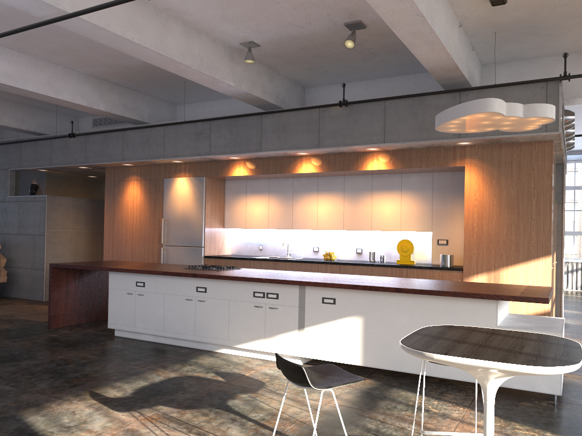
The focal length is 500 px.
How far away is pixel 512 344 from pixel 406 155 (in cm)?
502

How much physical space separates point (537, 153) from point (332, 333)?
3527 millimetres

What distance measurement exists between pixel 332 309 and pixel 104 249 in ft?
21.0

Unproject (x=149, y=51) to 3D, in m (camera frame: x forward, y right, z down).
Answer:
(5.61, -1.82, -1.98)

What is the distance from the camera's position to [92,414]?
4.02 m

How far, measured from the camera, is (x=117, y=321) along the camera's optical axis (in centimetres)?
689

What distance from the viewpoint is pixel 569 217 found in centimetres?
1451

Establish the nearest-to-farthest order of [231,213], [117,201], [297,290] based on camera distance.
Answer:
[297,290]
[231,213]
[117,201]

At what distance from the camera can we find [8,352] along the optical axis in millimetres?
5954

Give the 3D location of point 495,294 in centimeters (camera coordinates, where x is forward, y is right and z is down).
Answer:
(453, 165, 59)

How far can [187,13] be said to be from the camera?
5.77m

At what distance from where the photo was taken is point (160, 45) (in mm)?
5640

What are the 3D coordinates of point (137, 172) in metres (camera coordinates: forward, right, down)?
(9.68, -3.37, -1.08)

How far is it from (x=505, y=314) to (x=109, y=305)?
5.12 metres

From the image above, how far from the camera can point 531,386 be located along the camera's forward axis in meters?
4.49

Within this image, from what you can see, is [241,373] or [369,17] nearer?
[241,373]

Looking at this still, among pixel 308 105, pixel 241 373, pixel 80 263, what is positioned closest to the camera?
pixel 241 373

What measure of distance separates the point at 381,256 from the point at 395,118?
7.29 ft

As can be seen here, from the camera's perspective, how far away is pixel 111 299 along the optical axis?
6.96 m

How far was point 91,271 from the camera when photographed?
7.99 metres

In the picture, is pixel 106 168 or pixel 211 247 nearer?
pixel 211 247

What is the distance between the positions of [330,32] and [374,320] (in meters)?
3.55

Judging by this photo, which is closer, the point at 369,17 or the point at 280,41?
the point at 369,17
